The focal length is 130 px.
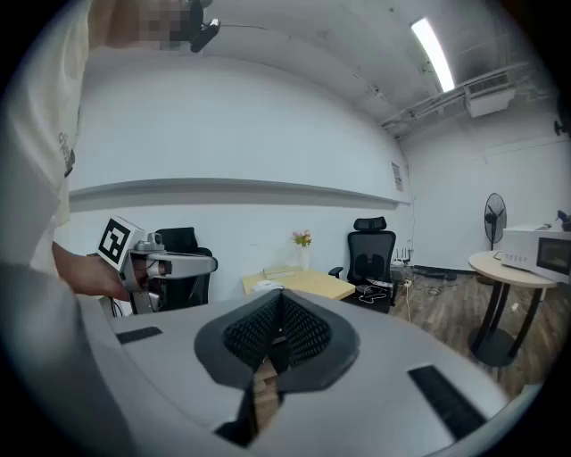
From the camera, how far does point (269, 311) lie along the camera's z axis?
93 mm

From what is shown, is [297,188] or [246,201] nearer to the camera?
[246,201]

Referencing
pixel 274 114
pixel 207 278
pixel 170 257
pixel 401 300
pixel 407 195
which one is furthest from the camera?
pixel 407 195

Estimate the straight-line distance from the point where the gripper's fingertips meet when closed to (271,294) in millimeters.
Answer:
7

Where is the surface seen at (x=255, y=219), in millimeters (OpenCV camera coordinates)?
(-249, -54, 1133)

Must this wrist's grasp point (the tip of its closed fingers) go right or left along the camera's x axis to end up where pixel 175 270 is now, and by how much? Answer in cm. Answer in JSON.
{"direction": "left", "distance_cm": 15.4}

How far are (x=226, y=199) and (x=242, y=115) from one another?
0.75 metres

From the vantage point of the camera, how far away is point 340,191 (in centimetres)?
145.8

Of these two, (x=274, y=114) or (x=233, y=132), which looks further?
(x=274, y=114)

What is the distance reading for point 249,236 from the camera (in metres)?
1.10

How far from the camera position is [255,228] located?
44.50 inches

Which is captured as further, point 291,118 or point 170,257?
point 291,118

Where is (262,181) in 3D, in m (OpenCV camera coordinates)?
(-0.173, -0.344, 1.022)

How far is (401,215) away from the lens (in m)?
2.46

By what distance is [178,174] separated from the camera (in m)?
0.75

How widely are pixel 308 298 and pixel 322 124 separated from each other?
5.899ft

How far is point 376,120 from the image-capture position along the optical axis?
6.751 ft

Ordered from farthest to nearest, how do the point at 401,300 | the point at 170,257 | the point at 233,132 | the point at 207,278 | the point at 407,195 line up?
the point at 407,195 > the point at 401,300 > the point at 233,132 > the point at 207,278 > the point at 170,257

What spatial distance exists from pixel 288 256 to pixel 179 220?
0.97 meters

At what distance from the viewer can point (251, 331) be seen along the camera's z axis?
7.2 cm

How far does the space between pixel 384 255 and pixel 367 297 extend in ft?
1.67

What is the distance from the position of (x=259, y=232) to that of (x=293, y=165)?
0.66 meters

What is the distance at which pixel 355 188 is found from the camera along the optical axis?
4.857 ft

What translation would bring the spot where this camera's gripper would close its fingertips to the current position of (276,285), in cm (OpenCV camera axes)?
(-4.5, 31.0, 67.1)

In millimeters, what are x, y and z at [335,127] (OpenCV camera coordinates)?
(651, -1250, 1434)

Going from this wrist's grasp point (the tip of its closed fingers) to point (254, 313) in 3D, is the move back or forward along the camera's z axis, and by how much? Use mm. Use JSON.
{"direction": "back", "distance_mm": 28}

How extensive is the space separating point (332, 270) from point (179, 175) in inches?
61.92
